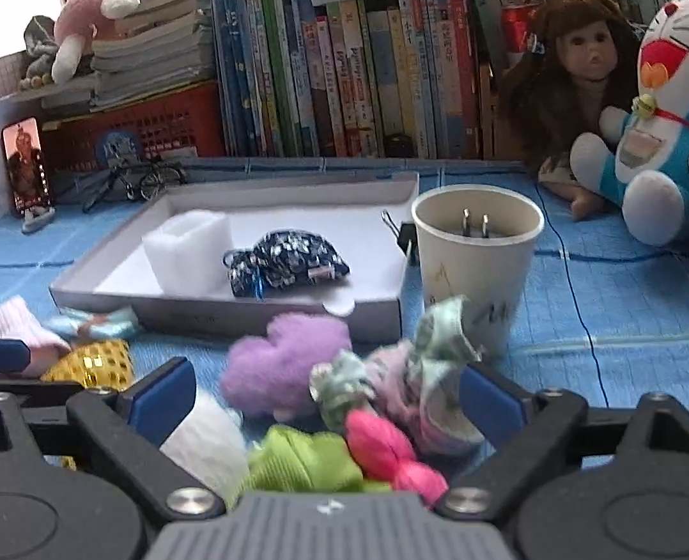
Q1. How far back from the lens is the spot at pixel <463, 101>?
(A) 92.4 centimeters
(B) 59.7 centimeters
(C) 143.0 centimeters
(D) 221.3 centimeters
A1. B

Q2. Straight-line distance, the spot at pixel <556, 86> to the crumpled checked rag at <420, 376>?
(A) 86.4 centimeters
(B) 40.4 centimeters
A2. B

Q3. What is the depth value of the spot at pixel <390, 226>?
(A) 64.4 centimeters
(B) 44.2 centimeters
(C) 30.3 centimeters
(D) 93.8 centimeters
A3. B

